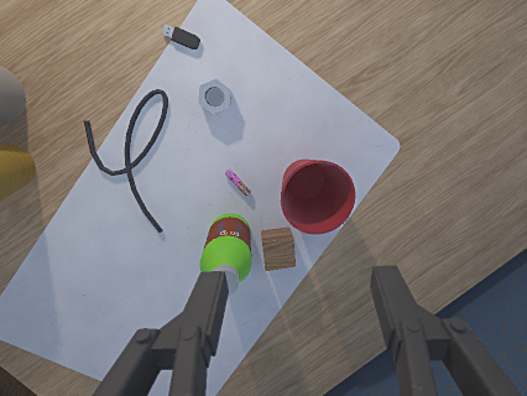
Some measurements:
Prompt: Need the left-right offset of the cup at (6,172) wrt the fingertips. Reply in plain English.
Response: Seen from the wrist camera, the cup at (6,172) is offset from the fingertips by 309 mm to the left.

Prompt: Which side would I find the bottle on relative to my fingers, left or right? Reply in plain English.
Response: The lateral correction needed for the bottle is to the left.

Prompt: State the lateral offset of the cup at (317,196) with respect to the gripper tips. Reply in plain English.
Response: The side offset from the fingertips to the cup at (317,196) works out to 34 mm to the right.

